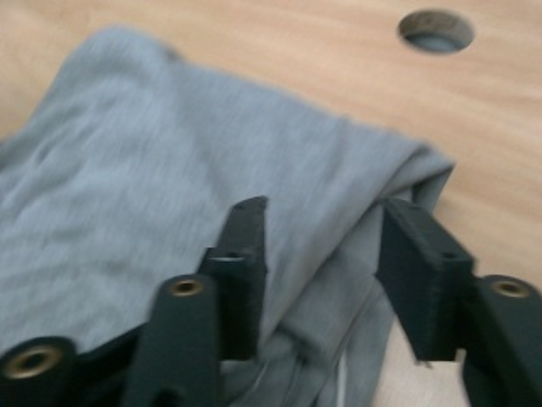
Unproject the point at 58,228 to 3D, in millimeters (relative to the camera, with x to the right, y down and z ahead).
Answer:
(-96, 11, 171)

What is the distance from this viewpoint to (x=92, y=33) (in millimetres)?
280

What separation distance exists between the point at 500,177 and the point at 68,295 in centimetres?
20.3

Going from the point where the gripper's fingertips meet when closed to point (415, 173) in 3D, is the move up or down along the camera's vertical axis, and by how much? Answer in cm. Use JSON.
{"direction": "up", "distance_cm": 2.0}

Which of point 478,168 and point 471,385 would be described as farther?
point 478,168

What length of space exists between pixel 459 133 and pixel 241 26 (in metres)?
0.17

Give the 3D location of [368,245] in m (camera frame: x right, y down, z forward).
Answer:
(0.039, 0.017, 0.146)

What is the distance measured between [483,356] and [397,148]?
0.11m

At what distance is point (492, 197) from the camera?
171mm

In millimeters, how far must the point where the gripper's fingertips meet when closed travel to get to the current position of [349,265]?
36

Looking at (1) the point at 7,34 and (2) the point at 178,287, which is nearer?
(2) the point at 178,287

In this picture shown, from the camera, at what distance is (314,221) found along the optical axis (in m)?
0.14

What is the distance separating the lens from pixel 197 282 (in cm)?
6.9

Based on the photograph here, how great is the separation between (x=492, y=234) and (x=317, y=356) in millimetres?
100

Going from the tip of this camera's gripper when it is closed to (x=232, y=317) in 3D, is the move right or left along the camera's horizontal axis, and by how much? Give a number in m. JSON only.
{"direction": "left", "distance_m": 0.023}

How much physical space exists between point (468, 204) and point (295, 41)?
0.513ft

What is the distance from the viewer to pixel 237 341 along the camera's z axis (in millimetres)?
74

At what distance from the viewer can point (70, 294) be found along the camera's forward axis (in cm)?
15.1

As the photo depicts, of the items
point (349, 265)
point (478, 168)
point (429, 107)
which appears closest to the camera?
point (349, 265)

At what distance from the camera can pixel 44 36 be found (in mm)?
283

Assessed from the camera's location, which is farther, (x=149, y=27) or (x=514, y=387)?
(x=149, y=27)

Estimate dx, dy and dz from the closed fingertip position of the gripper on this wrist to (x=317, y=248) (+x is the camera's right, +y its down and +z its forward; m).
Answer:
(0.002, 0.010, 0.022)

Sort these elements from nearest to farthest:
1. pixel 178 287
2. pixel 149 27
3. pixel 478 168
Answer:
pixel 178 287 < pixel 478 168 < pixel 149 27

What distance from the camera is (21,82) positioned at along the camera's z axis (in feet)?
0.84

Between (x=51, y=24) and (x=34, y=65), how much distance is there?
49 millimetres

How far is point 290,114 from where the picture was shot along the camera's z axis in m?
0.18

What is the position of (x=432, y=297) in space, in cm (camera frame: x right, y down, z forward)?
(3.1, 1.8, 7.0)
